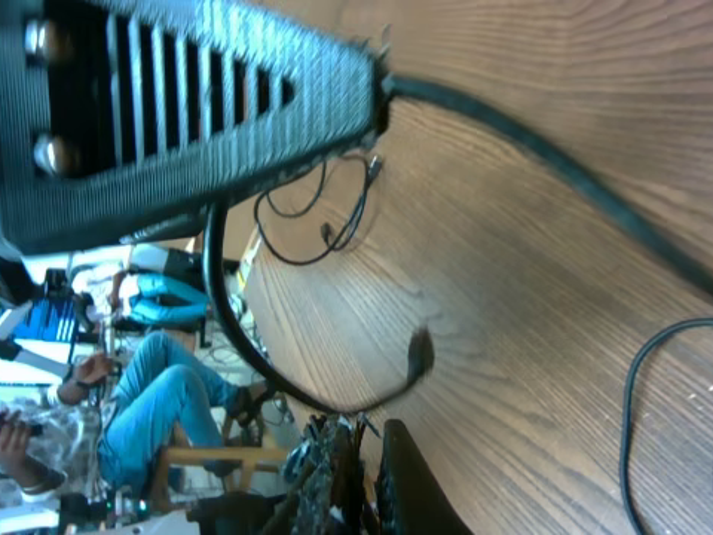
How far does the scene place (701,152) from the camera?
0.266 m

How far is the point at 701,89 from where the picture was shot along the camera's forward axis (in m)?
0.272

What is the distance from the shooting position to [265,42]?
9.0 cm

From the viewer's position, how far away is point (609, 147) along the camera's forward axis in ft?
1.036

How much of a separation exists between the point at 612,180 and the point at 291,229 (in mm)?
516

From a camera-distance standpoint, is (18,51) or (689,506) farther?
(689,506)

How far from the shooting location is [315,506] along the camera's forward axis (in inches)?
2.42

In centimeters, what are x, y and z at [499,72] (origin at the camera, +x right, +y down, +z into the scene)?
(12.8, -17.4, 42.1)

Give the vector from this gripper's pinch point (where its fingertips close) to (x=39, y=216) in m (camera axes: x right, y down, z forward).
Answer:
(-0.065, -0.044, 0.000)

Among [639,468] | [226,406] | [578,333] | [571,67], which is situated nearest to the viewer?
[639,468]

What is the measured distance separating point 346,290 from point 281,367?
0.187 meters

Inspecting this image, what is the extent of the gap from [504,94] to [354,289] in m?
0.264

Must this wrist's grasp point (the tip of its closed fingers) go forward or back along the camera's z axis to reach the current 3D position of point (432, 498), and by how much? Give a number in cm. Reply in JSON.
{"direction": "back", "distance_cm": 3.2}

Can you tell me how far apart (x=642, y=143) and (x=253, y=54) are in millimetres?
291

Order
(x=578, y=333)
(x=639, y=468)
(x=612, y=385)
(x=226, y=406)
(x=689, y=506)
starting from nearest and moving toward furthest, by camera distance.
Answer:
(x=689, y=506), (x=639, y=468), (x=612, y=385), (x=578, y=333), (x=226, y=406)

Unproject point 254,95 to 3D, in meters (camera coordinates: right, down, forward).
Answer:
(-0.019, -0.033, 0.092)

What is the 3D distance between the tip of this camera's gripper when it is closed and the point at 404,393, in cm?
36.6

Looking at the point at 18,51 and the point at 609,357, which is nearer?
the point at 18,51

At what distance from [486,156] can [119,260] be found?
3.483m

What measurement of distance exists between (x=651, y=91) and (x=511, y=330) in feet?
0.609

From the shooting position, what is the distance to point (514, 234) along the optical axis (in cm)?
37.2

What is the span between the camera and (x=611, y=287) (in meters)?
0.297

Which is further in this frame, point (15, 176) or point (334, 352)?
point (334, 352)

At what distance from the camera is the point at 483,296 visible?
1.271ft

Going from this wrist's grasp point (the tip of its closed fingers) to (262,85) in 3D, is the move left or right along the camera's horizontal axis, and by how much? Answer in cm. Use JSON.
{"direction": "left", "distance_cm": 2.2}

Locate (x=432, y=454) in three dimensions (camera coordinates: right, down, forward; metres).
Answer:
(0.065, 0.157, 0.403)

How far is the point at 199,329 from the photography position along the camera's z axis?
11.531 ft
